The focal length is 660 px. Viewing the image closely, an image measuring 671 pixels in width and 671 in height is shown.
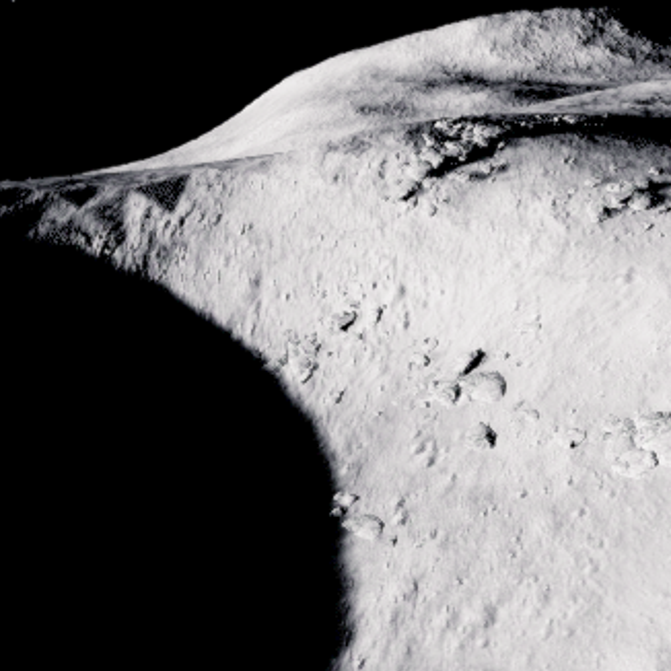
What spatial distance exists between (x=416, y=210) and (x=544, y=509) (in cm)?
2431

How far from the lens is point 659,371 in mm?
22615

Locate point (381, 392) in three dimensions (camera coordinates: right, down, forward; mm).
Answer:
(2301, 2681, 31258)

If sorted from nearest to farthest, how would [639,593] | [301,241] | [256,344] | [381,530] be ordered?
[639,593] → [381,530] → [256,344] → [301,241]

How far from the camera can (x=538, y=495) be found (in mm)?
20604

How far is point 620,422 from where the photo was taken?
21.3m

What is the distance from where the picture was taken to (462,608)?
17.8m

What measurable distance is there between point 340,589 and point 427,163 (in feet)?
96.6

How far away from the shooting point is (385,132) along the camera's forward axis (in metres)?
50.1

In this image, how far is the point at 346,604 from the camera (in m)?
20.2

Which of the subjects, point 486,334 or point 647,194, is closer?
point 486,334

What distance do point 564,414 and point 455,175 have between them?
21.7 m

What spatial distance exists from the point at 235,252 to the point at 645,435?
99.3 feet

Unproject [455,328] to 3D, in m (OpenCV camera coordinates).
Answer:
(6.07, -0.37, 32.29)

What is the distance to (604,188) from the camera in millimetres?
35610

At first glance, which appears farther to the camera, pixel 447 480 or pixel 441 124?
pixel 441 124

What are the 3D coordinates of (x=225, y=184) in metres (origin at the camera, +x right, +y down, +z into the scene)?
(-7.97, -11.25, 49.90)

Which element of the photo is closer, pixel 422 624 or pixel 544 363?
pixel 422 624

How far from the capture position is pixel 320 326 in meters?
37.2

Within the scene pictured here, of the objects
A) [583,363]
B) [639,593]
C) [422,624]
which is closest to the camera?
[639,593]

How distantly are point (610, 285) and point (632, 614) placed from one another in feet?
58.1

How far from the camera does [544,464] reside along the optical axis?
71.7 feet

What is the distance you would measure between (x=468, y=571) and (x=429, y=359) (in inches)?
534
